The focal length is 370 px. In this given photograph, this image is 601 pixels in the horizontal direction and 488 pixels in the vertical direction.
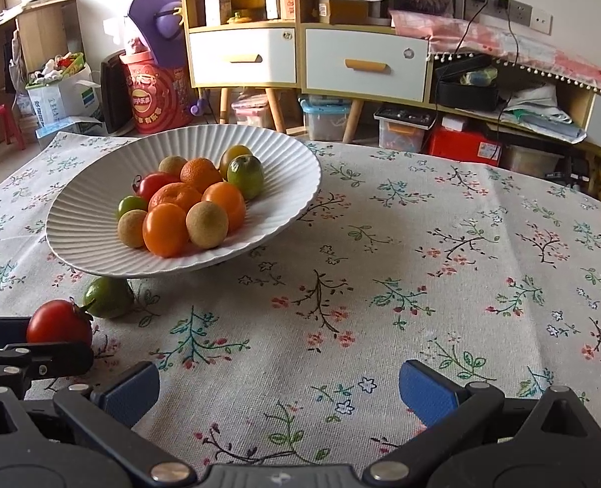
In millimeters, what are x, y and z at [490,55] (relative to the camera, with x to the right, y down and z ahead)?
(551, -555, 871)

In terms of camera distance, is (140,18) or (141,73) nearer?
(140,18)

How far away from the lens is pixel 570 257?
0.254 meters

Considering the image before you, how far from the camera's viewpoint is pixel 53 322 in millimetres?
162

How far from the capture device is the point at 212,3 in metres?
1.009

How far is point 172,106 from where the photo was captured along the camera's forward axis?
1332 mm

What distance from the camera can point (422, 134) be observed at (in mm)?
1117

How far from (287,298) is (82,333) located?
0.405 ft

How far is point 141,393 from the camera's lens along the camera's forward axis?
0.101m

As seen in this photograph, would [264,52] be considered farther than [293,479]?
Yes

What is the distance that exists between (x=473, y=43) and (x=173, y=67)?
1.019m

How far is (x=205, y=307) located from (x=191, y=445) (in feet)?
0.288

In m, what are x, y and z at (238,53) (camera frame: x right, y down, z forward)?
(-0.191, -0.622, 1.081)

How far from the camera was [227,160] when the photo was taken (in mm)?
288

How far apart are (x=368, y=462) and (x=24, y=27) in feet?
6.474

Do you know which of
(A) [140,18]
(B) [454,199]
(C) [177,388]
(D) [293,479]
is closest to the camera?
(D) [293,479]

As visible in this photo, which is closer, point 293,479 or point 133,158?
point 293,479

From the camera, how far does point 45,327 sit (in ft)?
0.522

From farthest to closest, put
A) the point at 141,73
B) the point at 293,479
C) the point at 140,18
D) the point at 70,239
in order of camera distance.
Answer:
the point at 141,73 > the point at 140,18 > the point at 70,239 > the point at 293,479

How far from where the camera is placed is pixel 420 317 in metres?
0.211

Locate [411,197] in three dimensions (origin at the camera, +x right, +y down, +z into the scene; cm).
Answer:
(9.9, -4.3, 32.0)

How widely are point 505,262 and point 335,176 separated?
0.172m

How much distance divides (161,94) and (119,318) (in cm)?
130.2
